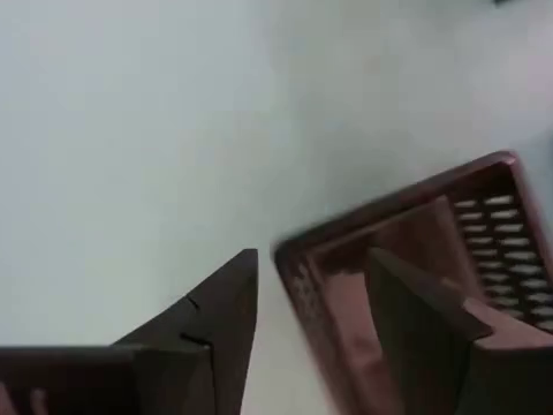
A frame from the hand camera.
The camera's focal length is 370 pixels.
extra camera distance point (216, 73) compared to point (380, 289) - 12 cm
point (407, 351) depth from viewpoint - 8 cm
point (517, 292) vs point (128, 213) nearer - point (517, 292)
camera-to-point (350, 197) distance - 21 cm
point (51, 321) distance from viewpoint - 21 cm
